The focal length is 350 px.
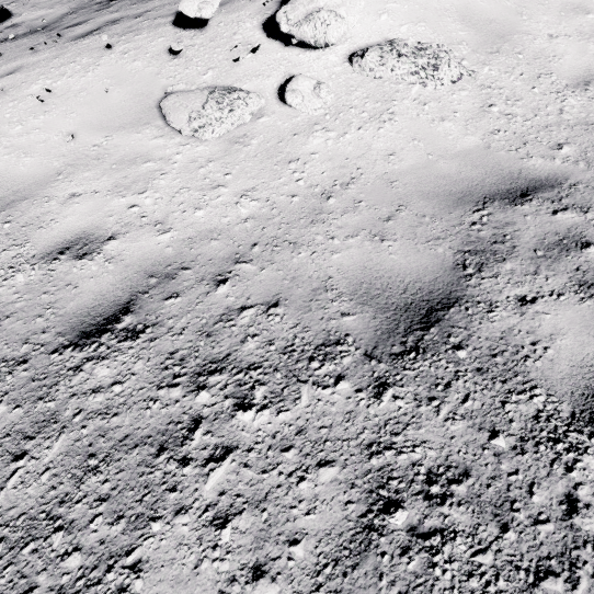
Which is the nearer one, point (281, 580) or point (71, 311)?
point (281, 580)

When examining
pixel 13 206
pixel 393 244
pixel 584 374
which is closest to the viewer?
pixel 584 374

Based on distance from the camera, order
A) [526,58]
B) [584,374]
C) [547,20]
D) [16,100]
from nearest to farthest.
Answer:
[584,374]
[526,58]
[547,20]
[16,100]

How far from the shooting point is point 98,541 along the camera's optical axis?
1.62 m

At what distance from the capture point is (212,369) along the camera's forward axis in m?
2.17

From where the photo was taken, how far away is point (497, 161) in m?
3.33

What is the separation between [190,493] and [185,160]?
10.8ft

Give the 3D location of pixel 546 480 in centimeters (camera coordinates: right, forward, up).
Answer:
(114, 151, -84)

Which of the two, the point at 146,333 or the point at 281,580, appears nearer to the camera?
the point at 281,580

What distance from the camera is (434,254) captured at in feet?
8.47

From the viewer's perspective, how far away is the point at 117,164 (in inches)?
154

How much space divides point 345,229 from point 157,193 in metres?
1.95

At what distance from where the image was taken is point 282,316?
7.78ft

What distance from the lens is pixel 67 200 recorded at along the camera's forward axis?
3.65 metres

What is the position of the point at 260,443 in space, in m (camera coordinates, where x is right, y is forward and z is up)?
(-0.19, 1.81, -0.76)

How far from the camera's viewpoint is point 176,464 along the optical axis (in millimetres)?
1805

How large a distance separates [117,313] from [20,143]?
3.22 metres

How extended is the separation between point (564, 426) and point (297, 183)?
2838 millimetres

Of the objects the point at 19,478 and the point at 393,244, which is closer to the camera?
the point at 19,478

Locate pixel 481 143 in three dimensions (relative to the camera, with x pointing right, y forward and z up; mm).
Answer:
(1932, 3579, 1601)

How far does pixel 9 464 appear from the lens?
197 cm

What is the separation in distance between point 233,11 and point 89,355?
5.30m

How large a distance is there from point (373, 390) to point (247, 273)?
1.33 metres
